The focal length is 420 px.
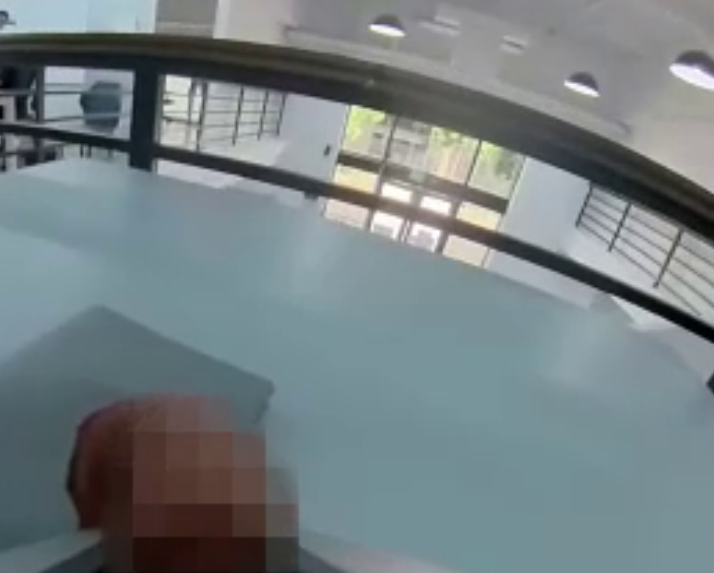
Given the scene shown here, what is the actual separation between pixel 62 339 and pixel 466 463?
0.281 metres

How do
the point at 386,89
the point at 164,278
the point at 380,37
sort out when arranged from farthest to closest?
1. the point at 380,37
2. the point at 386,89
3. the point at 164,278

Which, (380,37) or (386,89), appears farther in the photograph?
(380,37)

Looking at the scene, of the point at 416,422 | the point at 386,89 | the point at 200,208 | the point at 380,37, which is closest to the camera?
the point at 416,422

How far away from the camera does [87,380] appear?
20.0 cm

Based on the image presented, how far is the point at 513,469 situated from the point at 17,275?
1.384ft

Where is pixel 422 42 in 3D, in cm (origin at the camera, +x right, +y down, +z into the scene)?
(111.3, -348.5, 595.5)

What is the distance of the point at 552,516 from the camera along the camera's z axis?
0.258 meters

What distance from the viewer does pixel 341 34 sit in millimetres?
6006

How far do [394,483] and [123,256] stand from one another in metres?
0.328

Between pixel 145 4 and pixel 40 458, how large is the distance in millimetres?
5452

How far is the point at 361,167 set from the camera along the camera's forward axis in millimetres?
6961

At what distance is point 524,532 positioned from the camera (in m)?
0.236

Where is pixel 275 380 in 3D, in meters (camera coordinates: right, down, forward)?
(-0.054, 0.065, 0.280)

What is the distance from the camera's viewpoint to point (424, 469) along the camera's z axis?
0.256m

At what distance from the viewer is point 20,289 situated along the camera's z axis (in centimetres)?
26.2

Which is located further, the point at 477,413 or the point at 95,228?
the point at 95,228

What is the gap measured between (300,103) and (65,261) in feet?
22.387

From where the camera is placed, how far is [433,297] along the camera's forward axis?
0.539 m

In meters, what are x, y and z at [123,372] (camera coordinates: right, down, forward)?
(-0.137, 0.052, 0.218)

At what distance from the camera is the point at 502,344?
1.572ft

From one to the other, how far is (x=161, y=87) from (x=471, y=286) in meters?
0.698
